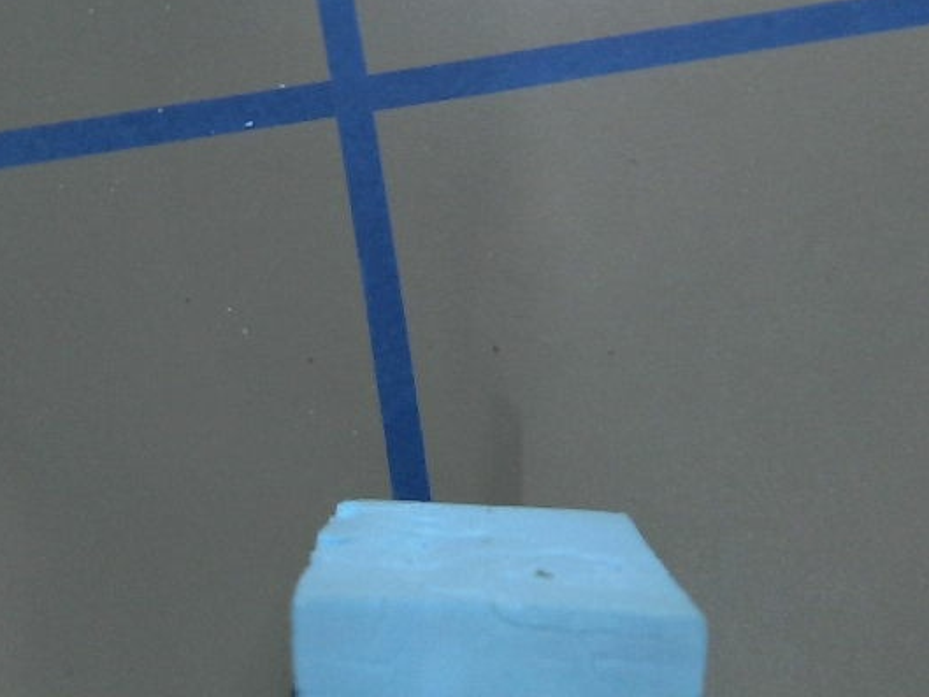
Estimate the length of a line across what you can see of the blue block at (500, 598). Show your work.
Real span ≈ 5.4 cm
Edge pixels: (294, 598), (689, 598)
Span in the image = 689 − 294 = 395 px
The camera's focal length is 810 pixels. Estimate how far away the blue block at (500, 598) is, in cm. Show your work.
Depth = focal length × real span / span in the image = 810 × 5.4 / 395 = 11.1 cm
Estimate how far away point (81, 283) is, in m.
0.220
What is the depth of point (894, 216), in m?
0.215
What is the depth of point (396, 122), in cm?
22.0
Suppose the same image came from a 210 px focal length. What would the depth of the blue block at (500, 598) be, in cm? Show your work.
Depth = focal length × real span / span in the image = 210 × 5.4 / 395 = 2.9 cm
